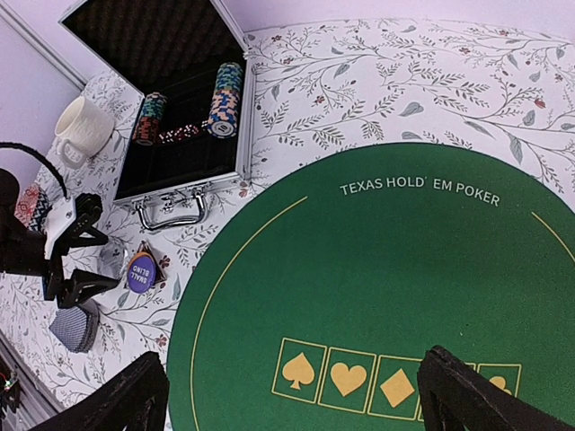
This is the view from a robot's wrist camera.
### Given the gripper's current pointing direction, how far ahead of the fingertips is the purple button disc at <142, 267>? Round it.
22 cm along the approach axis.

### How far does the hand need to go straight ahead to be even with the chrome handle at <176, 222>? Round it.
Approximately 26 cm.

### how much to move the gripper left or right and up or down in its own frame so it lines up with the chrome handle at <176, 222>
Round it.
To center the chrome handle at <176, 222> on the tool axis, the gripper moves 14 cm to the left and 7 cm down.

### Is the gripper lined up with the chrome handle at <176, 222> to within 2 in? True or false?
false

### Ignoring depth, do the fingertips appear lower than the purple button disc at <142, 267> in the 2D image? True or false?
True.

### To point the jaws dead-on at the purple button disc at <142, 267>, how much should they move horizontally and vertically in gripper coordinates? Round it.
Move 18 cm to the left and 12 cm down.

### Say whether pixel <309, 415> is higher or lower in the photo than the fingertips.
In the photo, pixel <309, 415> appears lower than the fingertips.

